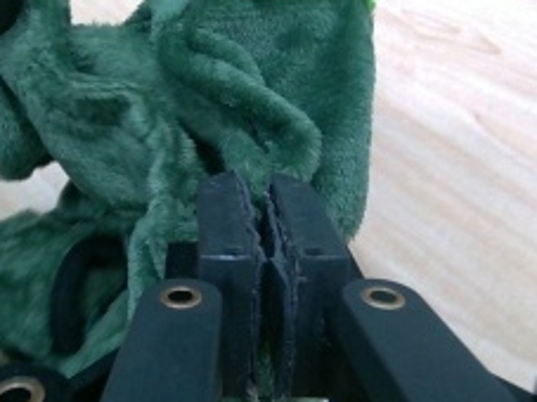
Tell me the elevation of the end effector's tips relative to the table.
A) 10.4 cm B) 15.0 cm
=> A) 10.4 cm
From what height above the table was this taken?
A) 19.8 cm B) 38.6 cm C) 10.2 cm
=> A) 19.8 cm
